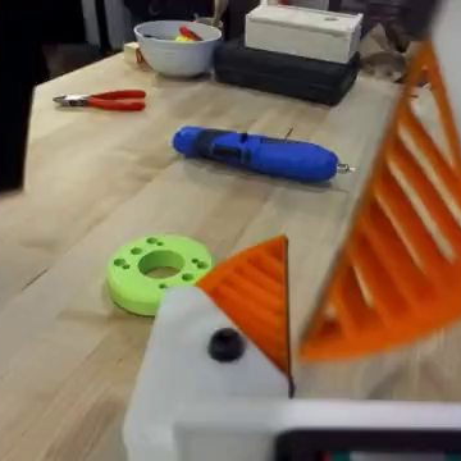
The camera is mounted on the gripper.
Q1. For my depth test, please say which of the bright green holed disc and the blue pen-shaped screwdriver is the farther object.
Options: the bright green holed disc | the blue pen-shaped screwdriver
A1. the blue pen-shaped screwdriver

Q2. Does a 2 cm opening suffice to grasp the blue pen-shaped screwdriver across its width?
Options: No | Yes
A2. No

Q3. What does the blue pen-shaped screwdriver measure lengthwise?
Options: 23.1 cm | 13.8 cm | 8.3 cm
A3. 23.1 cm

